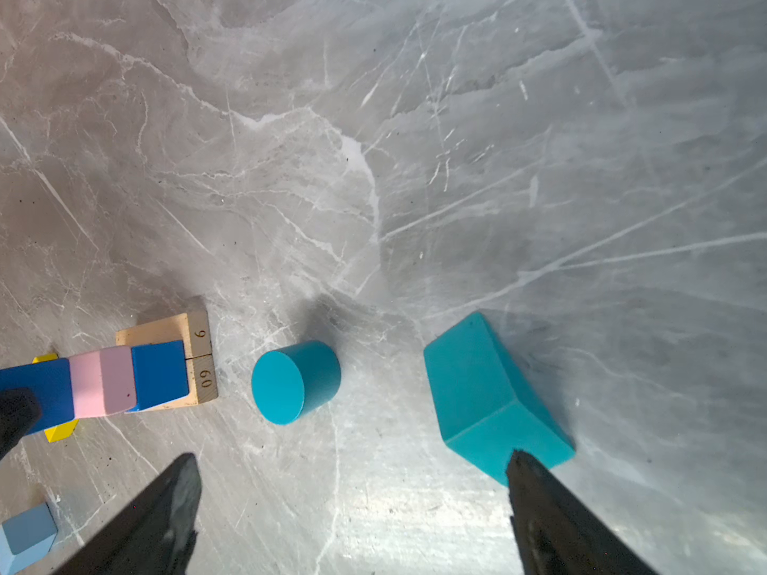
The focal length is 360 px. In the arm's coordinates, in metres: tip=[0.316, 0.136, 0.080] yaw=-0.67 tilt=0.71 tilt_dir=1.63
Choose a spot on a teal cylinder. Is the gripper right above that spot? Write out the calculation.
Teal cylinder: pixel (294, 382)
Going straight down, the gripper lands at: (428, 398)
Offset right in the picture ≈ -0.048 m
Offset up in the picture ≈ 0.008 m
Picture right, in the arm's axes = (cos(yaw), sin(yaw)) = (cos(-0.67), sin(-0.67)) = (0.784, -0.621)
Picture up, in the arm's axes = (-sin(yaw), cos(yaw)) = (0.621, 0.784)
Move = offset right · picture right + offset up · picture up = -0.048 · (0.784, -0.621) + 0.008 · (0.621, 0.784) = (-0.033, 0.036) m
Target = tip + move = (0.316, 0.136) + (-0.033, 0.036) = (0.283, 0.172) m
Length of the move = √((-0.033)² + 0.036²) = 0.049 m
Lined up (within 0.02 m)? 0.049 ≥ 0.02, so no
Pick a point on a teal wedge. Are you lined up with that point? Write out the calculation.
Teal wedge: pixel (478, 395)
Going straight down, the gripper lands at: (428, 398)
Offset right in the picture ≈ 0.025 m
Offset up in the picture ≈ 0.011 m
Picture right, in the arm's axes = (cos(yaw), sin(yaw)) = (cos(-0.67), sin(-0.67)) = (0.784, -0.621)
Picture up, in the arm's axes = (-sin(yaw), cos(yaw)) = (0.621, 0.784)
Move = offset right · picture right + offset up · picture up = 0.025 · (0.784, -0.621) + 0.011 · (0.621, 0.784) = (0.026, -0.007) m
Target = tip + move = (0.316, 0.136) + (0.026, -0.007) = (0.342, 0.129) m
Length of the move = √(0.026² + (-0.007)²) = 0.027 m
Lined up (within 0.02 m)? 0.027 ≥ 0.02, so no
